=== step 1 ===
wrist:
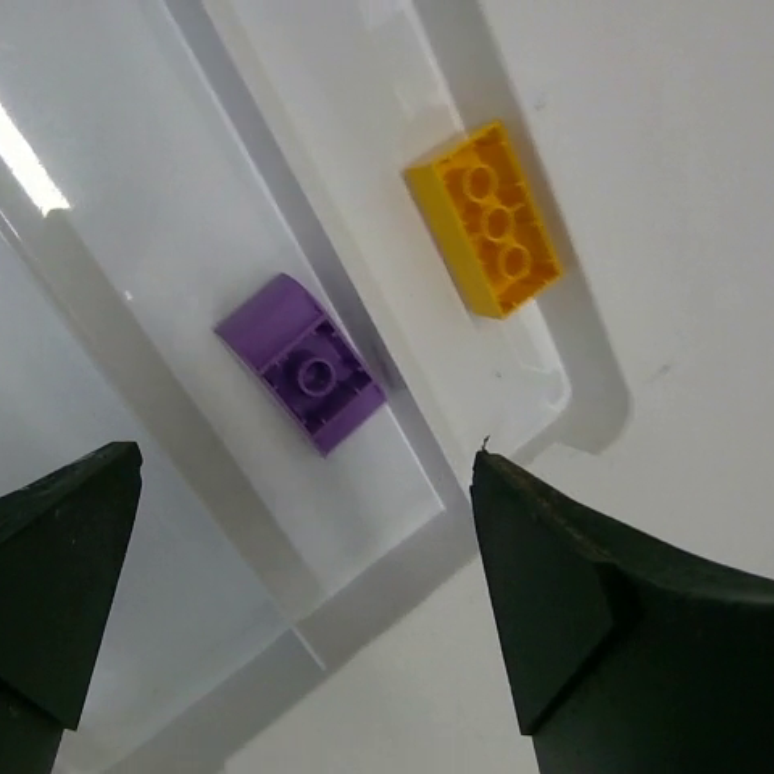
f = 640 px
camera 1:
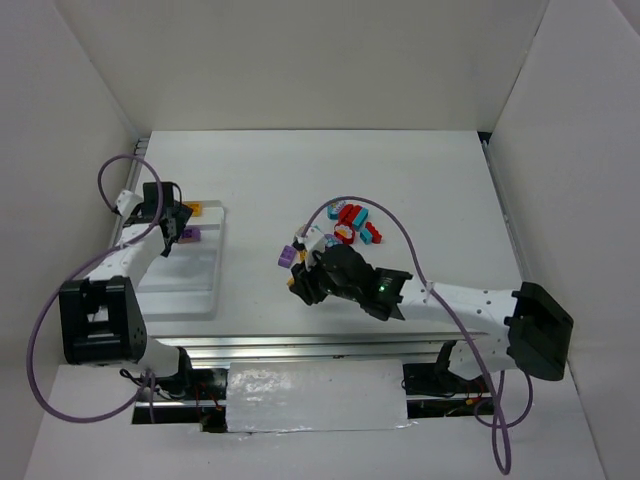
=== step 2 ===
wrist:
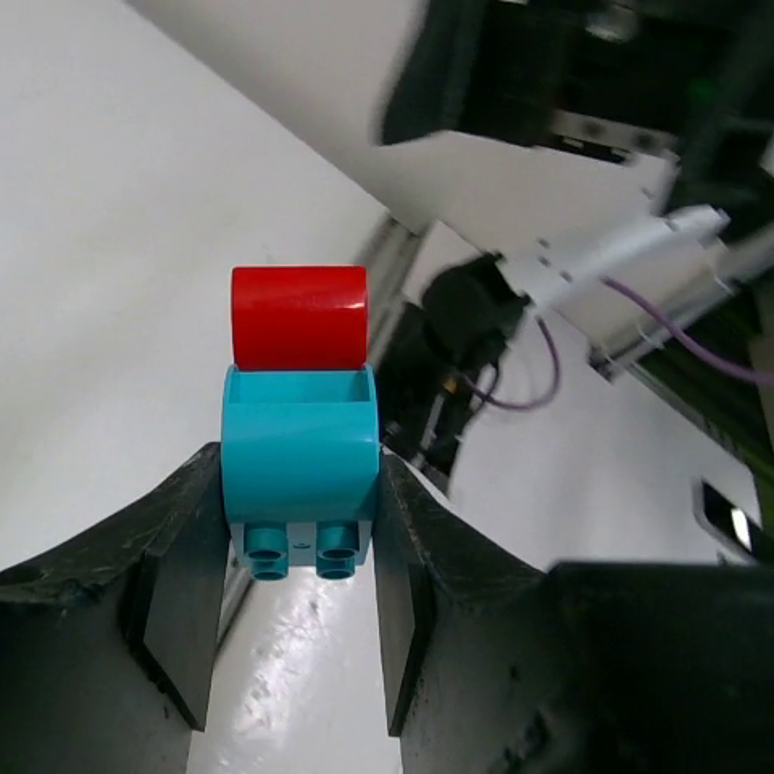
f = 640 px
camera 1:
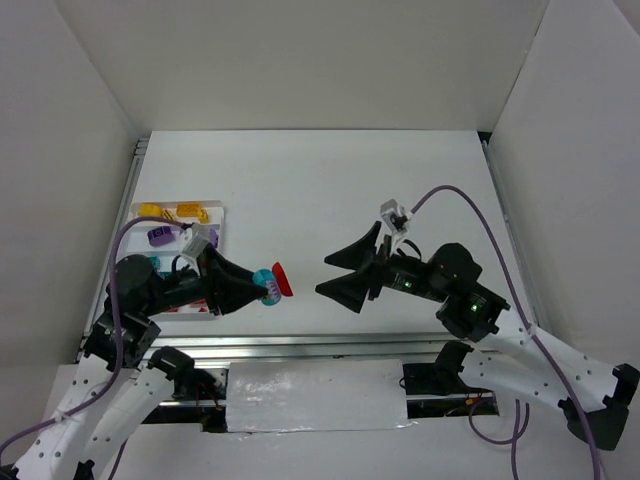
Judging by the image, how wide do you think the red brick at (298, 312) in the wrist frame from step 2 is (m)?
About 0.031 meters, judging by the image.
